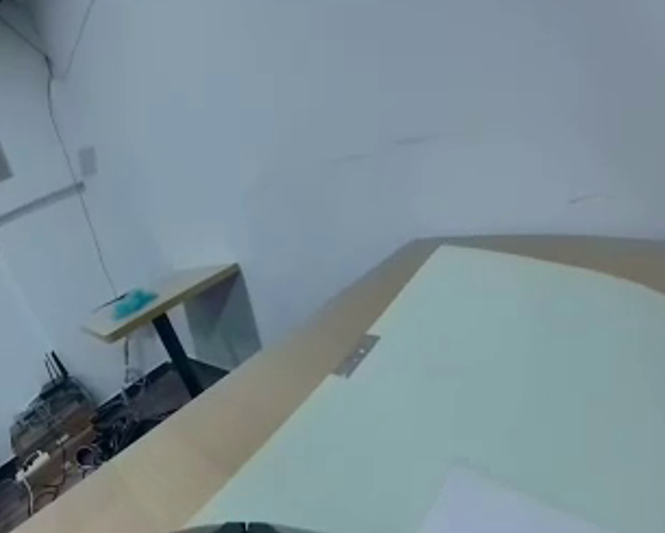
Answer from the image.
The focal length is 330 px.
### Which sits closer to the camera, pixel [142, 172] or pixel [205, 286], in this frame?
Pixel [205, 286]

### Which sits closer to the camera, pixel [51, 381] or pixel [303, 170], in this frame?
Pixel [303, 170]

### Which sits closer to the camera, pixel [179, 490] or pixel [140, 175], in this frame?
Pixel [179, 490]

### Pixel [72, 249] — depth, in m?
1.61 m

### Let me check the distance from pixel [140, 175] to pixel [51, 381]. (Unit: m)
1.37 m

